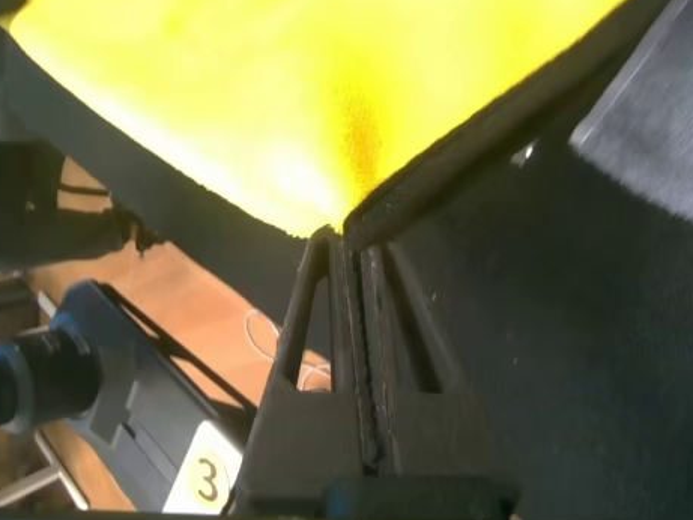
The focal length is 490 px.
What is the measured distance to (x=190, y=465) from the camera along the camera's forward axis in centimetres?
38.5

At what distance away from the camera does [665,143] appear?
0.652ft

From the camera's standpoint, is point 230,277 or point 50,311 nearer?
point 230,277

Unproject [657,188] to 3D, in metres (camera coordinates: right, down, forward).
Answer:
(0.122, -0.028, 0.201)

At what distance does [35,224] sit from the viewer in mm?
1062

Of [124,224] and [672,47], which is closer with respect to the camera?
[672,47]

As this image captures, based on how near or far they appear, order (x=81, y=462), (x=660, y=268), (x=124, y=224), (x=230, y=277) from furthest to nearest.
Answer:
(x=81, y=462) → (x=124, y=224) → (x=230, y=277) → (x=660, y=268)

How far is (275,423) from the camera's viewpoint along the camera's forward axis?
0.088 metres

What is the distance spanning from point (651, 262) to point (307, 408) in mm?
187

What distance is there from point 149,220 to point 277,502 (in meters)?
0.391

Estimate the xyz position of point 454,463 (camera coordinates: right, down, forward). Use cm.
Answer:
(1.8, 3.5, 8.4)

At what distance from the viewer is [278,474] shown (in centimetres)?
8.1

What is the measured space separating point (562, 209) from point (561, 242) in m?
0.015

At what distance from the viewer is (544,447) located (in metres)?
0.258

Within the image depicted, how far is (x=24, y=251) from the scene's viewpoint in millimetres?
1041

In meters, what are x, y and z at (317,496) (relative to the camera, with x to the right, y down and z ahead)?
(-0.005, 0.039, 0.080)

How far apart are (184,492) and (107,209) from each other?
105.4cm

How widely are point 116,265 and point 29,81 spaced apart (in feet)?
4.160

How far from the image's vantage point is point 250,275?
36.4 centimetres

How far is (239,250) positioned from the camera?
0.365 meters

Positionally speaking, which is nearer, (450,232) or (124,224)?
(450,232)

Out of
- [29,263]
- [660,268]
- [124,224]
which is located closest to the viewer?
[660,268]

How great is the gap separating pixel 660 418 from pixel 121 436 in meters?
0.411
